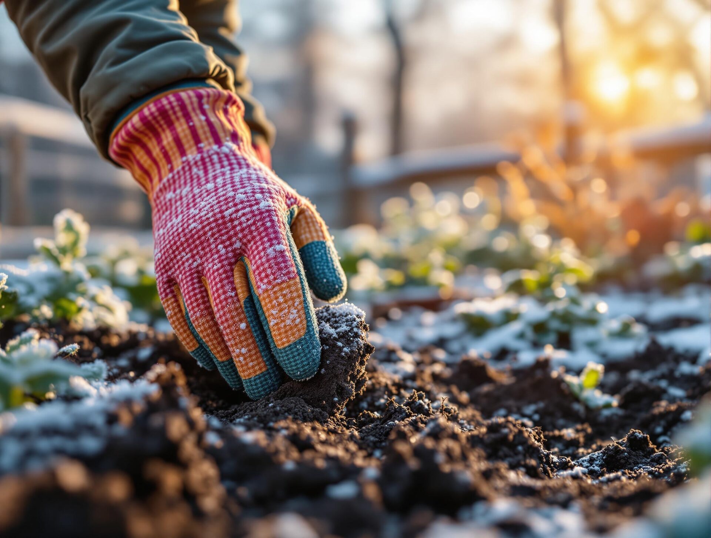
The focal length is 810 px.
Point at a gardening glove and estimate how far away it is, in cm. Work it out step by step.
Pixel: (229, 239)
Endpoints: (167, 94), (293, 378)
Apparent size = √((293 − 167)² + (378 − 94)²) = 311 px
Actual size ≈ 21.2 cm
Depth = focal length × actual size ÷ apparent size = 810 × 21.2 ÷ 311 = 55.2 cm
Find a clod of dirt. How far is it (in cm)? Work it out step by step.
Pixel: (326, 381)
Endpoints: (260, 422), (367, 328)
Apparent size = √((367 − 260)² + (422 − 328)²) = 142 px
Actual size ≈ 9.1 cm
Depth = focal length × actual size ÷ apparent size = 810 × 9.1 ÷ 142 = 51.9 cm
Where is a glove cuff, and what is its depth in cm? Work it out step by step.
Pixel: (178, 133)
Endpoints: (112, 158), (244, 109)
Apparent size = √((244 − 112)² + (158 − 109)²) = 141 px
Actual size ≈ 10.2 cm
Depth = focal length × actual size ÷ apparent size = 810 × 10.2 ÷ 141 = 58.6 cm
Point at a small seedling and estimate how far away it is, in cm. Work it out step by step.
Pixel: (590, 387)
Endpoints: (571, 374), (607, 406)
Apparent size = √((607 − 571)² + (406 − 374)²) = 48 px
Actual size ≈ 3.8 cm
Depth = focal length × actual size ÷ apparent size = 810 × 3.8 ÷ 48 = 64.1 cm
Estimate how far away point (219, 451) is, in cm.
41.2
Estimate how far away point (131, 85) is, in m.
0.572
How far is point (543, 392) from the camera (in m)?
0.654
